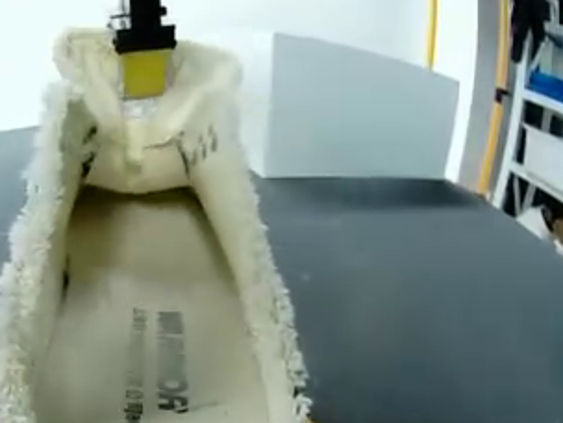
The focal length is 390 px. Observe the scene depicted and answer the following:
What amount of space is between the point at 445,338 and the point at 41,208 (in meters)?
0.193

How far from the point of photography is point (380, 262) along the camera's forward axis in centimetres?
25.3

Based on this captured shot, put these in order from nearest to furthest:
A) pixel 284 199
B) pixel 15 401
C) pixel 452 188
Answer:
pixel 15 401 < pixel 284 199 < pixel 452 188

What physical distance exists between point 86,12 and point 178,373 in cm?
155.5

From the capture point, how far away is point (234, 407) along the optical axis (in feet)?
0.319

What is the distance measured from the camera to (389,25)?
1.726m

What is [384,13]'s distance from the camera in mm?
1702

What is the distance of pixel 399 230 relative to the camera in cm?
31.2

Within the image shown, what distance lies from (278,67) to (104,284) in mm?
274

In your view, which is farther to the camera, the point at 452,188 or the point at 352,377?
the point at 452,188

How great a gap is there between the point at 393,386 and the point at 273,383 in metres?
0.085

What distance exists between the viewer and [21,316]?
7.2 centimetres

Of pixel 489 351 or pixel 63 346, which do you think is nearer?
pixel 63 346

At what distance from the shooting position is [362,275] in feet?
0.767

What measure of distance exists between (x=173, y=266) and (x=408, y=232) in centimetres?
22.2

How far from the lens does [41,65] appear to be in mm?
1230

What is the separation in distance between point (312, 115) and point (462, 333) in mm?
250

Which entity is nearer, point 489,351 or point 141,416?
point 141,416

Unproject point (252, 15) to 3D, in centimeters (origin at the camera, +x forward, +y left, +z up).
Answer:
(154.4, 6.4, 84.2)

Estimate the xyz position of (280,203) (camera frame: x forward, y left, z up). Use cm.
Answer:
(32.4, 0.1, 0.7)

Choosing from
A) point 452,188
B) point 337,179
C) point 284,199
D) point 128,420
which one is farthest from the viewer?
point 452,188

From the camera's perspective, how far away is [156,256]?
0.487 feet

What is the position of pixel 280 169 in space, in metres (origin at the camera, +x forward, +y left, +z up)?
(0.388, 0.000, 0.041)
